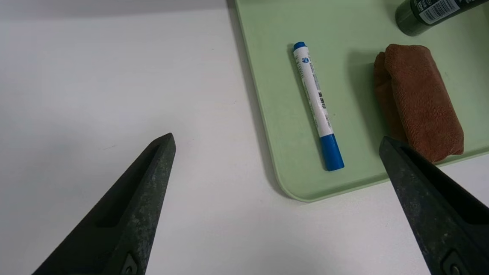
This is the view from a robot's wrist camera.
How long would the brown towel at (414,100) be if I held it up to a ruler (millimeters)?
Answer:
Approx. 132 mm.
